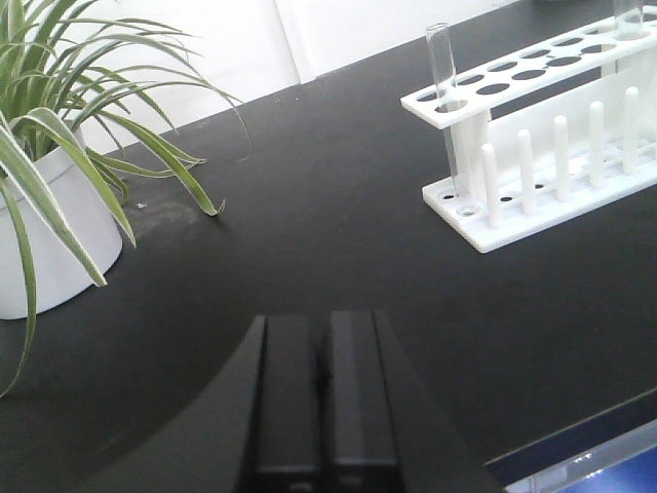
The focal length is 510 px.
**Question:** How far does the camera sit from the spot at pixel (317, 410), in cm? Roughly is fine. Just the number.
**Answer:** 9

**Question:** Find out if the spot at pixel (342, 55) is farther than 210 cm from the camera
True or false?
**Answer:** false

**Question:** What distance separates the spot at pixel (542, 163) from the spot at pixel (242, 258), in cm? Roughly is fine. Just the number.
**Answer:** 26

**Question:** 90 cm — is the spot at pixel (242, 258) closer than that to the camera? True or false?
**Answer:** true

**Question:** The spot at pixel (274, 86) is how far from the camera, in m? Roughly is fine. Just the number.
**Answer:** 0.88

